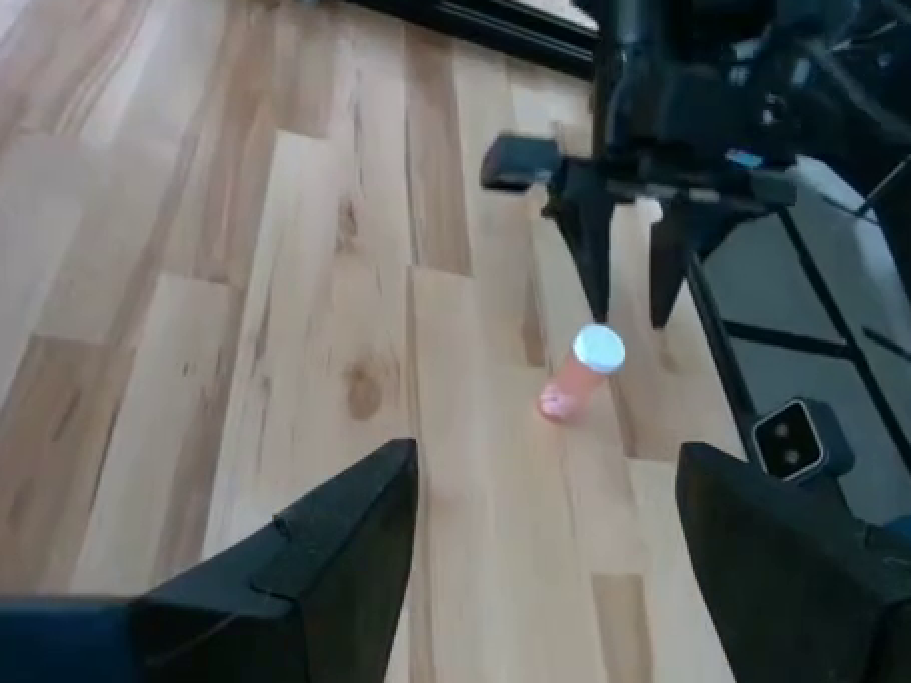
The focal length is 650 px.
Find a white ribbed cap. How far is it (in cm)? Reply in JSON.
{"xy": [597, 345], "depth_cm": 34.0}
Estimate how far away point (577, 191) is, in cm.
35.7
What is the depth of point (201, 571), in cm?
6.3
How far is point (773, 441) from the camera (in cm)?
40.1
